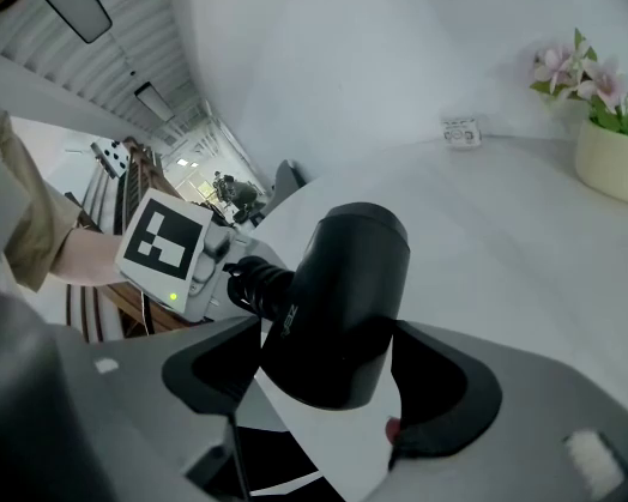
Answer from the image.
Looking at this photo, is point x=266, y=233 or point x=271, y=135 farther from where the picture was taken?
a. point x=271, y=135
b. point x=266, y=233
a. point x=271, y=135
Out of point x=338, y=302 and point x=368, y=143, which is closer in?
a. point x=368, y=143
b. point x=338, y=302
b. point x=338, y=302
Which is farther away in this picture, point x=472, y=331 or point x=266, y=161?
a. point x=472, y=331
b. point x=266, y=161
b. point x=266, y=161
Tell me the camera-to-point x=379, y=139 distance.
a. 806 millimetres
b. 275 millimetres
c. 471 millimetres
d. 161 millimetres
c. 471 millimetres
